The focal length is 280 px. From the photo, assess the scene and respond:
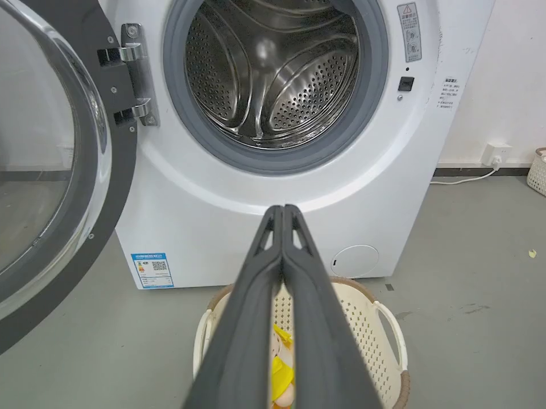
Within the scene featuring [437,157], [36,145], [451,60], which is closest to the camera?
[36,145]

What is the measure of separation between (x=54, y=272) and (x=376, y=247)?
0.56 meters

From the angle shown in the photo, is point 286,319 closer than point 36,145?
No

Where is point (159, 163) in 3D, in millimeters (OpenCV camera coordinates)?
(-192, -68, 477)

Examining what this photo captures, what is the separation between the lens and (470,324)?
0.61m

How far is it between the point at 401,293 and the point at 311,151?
1.466 feet

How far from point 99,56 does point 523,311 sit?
3.233 feet

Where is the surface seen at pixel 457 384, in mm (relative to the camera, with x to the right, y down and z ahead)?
(356, 350, 509)

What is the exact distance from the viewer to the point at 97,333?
1.945 ft

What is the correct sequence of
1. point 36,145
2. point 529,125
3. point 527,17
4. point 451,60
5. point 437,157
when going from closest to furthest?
point 36,145, point 451,60, point 437,157, point 527,17, point 529,125

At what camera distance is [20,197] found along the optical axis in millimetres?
295

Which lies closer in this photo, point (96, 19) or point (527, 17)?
point (96, 19)

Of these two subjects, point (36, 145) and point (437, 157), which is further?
point (437, 157)

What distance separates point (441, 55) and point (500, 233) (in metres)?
0.76

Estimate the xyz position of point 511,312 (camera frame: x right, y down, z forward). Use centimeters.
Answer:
(58.3, 26.6, 63.3)

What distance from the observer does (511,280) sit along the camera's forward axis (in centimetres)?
71.0

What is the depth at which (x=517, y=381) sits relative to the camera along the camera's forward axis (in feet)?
1.66

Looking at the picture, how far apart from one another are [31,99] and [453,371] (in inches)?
30.72

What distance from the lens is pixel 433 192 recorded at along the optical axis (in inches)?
41.94

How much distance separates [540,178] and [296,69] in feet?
3.66

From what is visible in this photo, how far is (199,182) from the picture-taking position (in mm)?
513

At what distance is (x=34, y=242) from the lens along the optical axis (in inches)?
12.61

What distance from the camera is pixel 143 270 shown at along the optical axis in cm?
60.8
